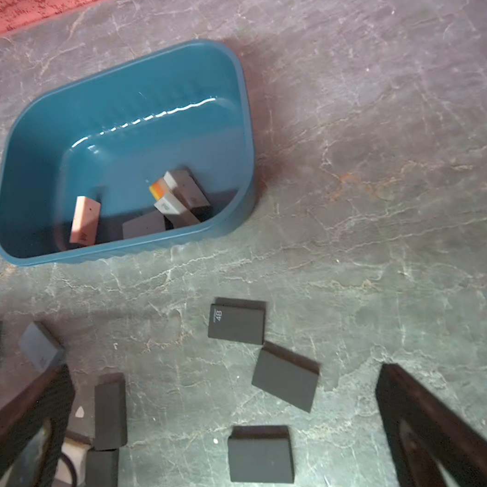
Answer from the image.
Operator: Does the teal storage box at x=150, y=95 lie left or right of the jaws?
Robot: left
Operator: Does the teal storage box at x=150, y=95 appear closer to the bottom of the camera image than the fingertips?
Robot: no
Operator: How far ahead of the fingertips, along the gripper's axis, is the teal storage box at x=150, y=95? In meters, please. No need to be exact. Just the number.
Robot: 0.27
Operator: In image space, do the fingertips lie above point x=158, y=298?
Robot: no
